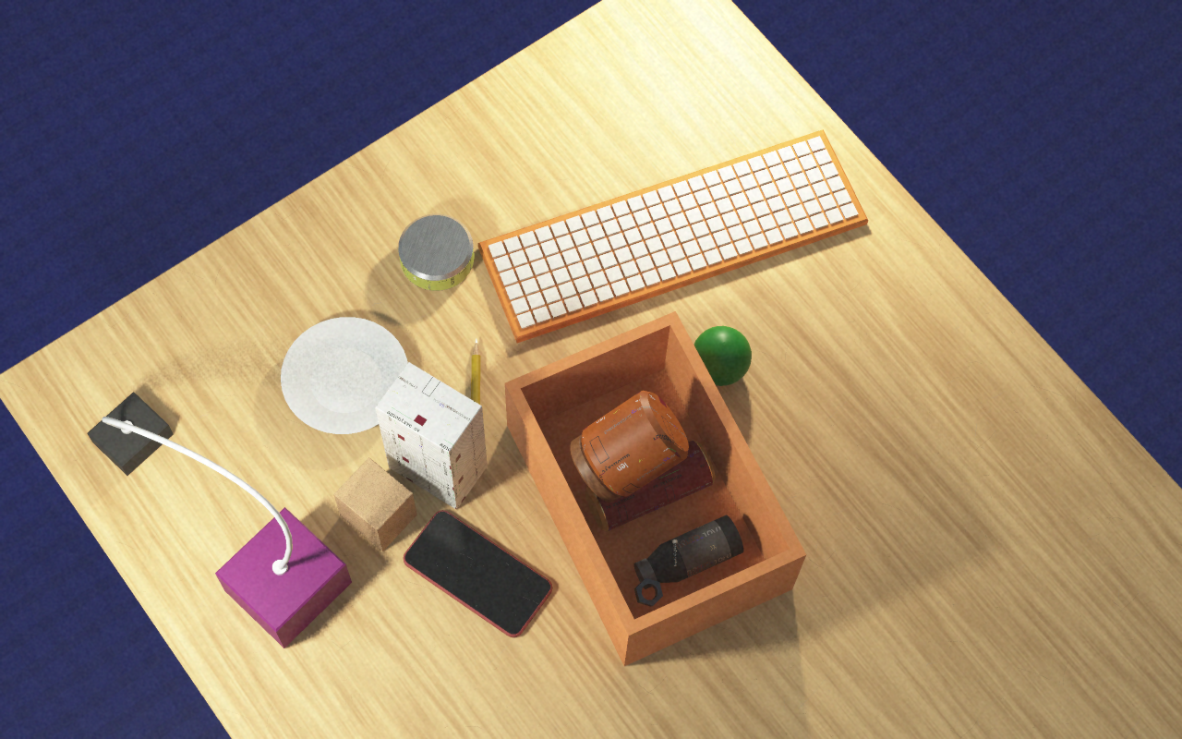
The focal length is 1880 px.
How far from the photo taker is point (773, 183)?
2.19 metres

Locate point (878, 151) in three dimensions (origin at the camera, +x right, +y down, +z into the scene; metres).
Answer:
(0.494, -0.373, 3.224)

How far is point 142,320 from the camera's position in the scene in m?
2.12

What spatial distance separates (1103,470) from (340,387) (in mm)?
849

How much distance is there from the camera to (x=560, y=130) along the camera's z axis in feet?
7.32

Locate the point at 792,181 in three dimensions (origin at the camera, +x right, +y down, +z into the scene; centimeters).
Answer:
(23.5, -21.9, 219.0)

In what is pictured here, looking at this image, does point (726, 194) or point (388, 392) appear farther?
point (726, 194)

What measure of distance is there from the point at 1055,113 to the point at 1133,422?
0.58 metres

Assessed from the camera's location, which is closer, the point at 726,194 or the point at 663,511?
the point at 663,511

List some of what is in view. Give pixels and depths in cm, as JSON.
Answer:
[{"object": "can", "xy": [436, 252], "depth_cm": 212.2}, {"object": "box", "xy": [376, 503], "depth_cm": 196.3}]

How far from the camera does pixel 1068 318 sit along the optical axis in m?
3.10

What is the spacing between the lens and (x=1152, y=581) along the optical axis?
79.54 inches

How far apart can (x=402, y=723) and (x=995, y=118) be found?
5.837 feet

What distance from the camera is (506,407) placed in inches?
79.81

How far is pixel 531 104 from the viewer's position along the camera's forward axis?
224.3 cm

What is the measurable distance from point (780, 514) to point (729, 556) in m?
0.10

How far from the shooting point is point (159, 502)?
2034 mm

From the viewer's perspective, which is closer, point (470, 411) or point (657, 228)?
point (470, 411)
